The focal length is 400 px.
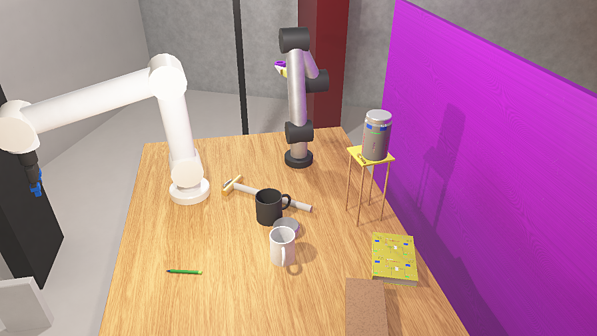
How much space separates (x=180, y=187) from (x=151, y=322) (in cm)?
50.6

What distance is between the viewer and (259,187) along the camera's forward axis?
1.511 m

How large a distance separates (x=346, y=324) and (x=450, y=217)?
24.49 inches

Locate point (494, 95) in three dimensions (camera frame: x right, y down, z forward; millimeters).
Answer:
(540, -199, 1114)

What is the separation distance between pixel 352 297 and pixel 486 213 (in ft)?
1.603

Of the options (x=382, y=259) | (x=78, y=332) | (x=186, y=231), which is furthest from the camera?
(x=78, y=332)

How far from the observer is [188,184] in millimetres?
1380

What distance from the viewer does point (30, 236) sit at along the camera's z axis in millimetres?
2153

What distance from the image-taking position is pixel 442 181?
1437mm

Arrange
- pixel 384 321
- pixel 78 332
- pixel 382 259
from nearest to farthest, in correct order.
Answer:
pixel 384 321
pixel 382 259
pixel 78 332

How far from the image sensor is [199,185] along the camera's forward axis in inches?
56.70

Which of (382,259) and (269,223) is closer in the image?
(382,259)

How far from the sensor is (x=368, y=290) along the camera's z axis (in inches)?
42.12

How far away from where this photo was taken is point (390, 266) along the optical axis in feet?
3.783

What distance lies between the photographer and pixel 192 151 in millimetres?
1357

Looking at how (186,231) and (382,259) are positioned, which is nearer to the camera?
(382,259)

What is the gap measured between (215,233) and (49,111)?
0.591 m

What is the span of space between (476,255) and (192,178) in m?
0.955

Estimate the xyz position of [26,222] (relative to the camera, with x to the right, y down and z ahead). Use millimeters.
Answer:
(-1427, 285, 2127)

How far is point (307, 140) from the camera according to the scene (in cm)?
156.9

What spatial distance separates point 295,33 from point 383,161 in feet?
1.892

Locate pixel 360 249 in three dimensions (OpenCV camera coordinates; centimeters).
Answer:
(18.9, 25.1, 124.3)
